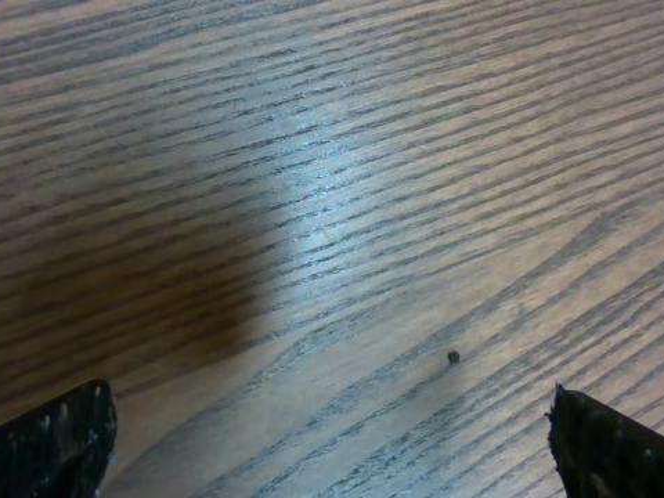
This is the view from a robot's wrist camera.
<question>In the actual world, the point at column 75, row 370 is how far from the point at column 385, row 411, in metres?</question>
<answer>0.082 m.</answer>
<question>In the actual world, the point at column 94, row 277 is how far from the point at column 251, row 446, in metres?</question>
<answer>0.060 m.</answer>
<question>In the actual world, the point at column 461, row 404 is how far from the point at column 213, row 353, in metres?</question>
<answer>0.074 m.</answer>
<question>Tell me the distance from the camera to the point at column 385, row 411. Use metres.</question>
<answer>0.129 m.</answer>
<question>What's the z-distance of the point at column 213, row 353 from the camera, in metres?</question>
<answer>0.118 m.</answer>
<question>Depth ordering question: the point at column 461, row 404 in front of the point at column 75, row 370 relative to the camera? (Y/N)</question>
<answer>N.</answer>
